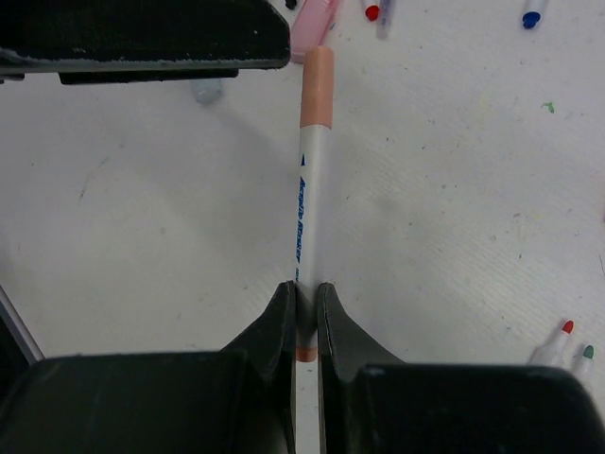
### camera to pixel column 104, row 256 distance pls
30.2 cm.

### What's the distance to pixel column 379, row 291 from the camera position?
23.0 cm.

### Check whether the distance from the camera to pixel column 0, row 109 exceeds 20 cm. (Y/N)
Y.

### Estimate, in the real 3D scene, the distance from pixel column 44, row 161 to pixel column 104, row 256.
12.7 cm.

